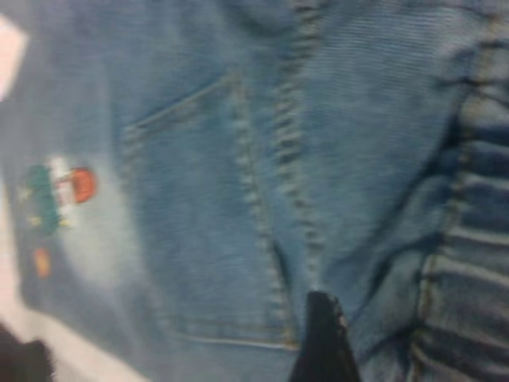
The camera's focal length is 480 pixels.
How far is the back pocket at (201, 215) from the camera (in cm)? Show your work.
Actual size ~ 11.7 cm
Edges: (177, 103), (228, 339)
Size in the image = sqrt((228 - 177)**2 + (339 - 103)**2) = 241 px
Depth = focal length * actual size / size in the image = 480 * 11.7 / 241 = 23.3 cm
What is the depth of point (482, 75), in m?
0.128
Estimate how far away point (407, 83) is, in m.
0.144
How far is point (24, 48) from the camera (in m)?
0.379
